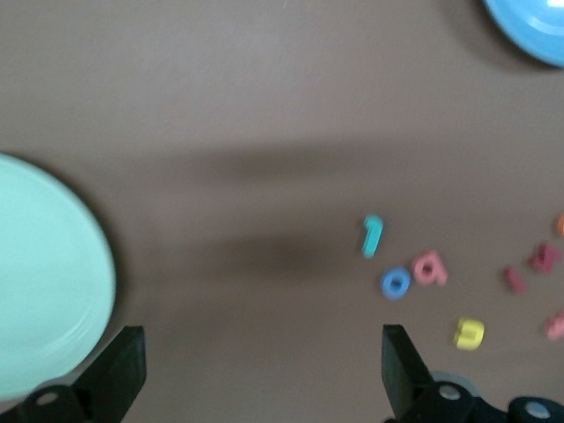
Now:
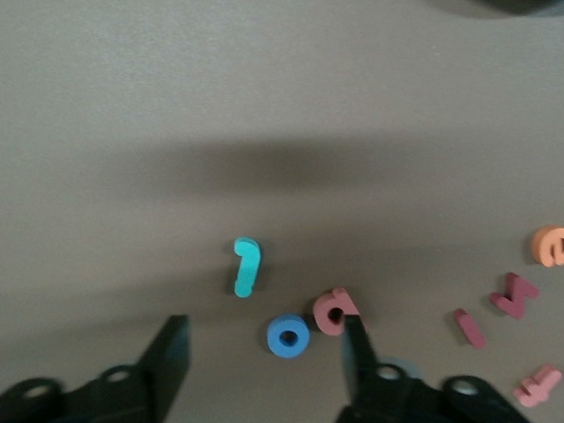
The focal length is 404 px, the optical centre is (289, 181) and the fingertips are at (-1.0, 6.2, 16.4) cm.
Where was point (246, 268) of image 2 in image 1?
[372, 236]
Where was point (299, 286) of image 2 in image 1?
[405, 248]
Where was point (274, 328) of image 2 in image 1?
[387, 278]
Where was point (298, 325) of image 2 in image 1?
[402, 276]
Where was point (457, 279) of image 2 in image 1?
[507, 246]
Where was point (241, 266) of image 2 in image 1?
[368, 235]
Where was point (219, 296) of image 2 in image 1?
[351, 256]
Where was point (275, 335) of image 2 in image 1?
[387, 283]
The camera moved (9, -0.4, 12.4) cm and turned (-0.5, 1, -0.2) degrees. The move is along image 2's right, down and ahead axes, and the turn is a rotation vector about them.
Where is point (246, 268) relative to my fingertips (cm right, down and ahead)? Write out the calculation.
Match in image 1: (372, 236)
Lens distortion: small
Without the rotation = (372, 236) rotated by (0.5, -1, 0.2) degrees = (364, 233)
Parallax in x = 364 − 246 = 118 px
Pixels from centre = 364 − 289 = 75 px
Depth = (focal length × move right − pixels from centre × move ahead) ÷ parallax = (404 × 9 − 75 × 12.4) ÷ 118 = (3636 − 930) ÷ 118 = 2706 ÷ 118 = 22.9 cm
Right of the camera = (x − centre x) × depth ÷ focal length = (246 − 289) × 22.9 ÷ 404 = -2.4 cm
Down from the camera = (y − centre y) × depth ÷ focal length = (268 − 181) × 22.9 ÷ 404 = 4.9 cm
From the fingertips = (right, down, depth) − fingertips = (-2.4, 4.9, 22.9) − (-1.0, 6.2, 16.4) = (-1.4, -1.3, 6.5) cm
Would closing now pinch that exact spot? no
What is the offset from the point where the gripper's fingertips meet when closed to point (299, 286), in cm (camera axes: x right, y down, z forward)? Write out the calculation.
Match in image 1: (405, 248)
Lens distortion: small
Without the rotation = (405, 248) rotated by (0.5, -1, 0.2) degrees = (397, 244)
Parallax in x = 397 − 299 = 98 px
Pixels from centre = 397 − 289 = 108 px
Depth = (focal length × move right − pixels from centre × move ahead) ÷ parallax = (404 × 9 − 108 × 12.4) ÷ 98 = (3636 − 1339.2) ÷ 98 = 2296.8 ÷ 98 = 23.4 cm
Right of the camera = (x − centre x) × depth ÷ focal length = (299 − 289) × 23.4 ÷ 404 = 0.6 cm
Down from the camera = (y − centre y) × depth ÷ focal length = (286 − 181) × 23.4 ÷ 404 = 6.1 cm
From the fingertips = (right, down, depth) − fingertips = (0.6, 6.1, 23.4) − (-1.0, 6.2, 16.4) = (1.6, -0.1, 7.0) cm
Would closing now pinch that exact spot? no
